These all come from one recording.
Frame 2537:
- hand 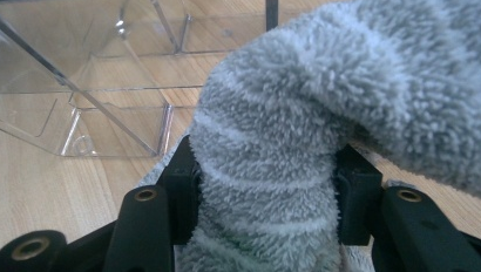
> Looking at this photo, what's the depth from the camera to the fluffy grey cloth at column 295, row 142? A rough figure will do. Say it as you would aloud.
Seven centimetres.
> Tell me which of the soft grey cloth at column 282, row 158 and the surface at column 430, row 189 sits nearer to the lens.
The soft grey cloth at column 282, row 158.
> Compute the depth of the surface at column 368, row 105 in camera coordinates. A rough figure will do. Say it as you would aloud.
Six centimetres.
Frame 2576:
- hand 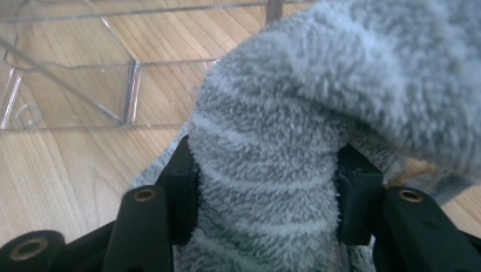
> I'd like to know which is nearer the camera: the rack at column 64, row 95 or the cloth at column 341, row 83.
The cloth.
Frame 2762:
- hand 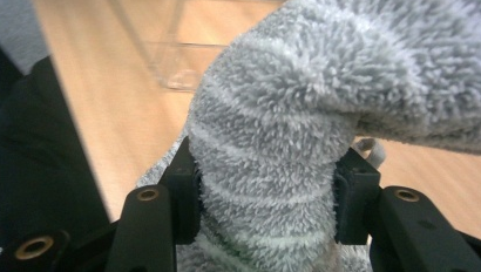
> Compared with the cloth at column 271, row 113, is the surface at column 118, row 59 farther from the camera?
Yes.
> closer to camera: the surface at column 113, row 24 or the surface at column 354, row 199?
The surface at column 354, row 199.
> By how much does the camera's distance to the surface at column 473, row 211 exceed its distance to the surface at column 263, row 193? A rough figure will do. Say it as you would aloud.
Eight centimetres.
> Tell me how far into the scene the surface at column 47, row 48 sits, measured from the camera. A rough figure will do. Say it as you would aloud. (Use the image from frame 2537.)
Twenty-five centimetres.
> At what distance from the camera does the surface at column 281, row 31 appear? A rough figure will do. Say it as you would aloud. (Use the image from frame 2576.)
Seven centimetres.
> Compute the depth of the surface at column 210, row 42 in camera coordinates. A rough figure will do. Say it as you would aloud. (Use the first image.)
Twenty-two centimetres.
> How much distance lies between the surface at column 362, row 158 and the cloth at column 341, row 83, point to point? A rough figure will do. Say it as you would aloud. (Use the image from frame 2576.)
Three centimetres.
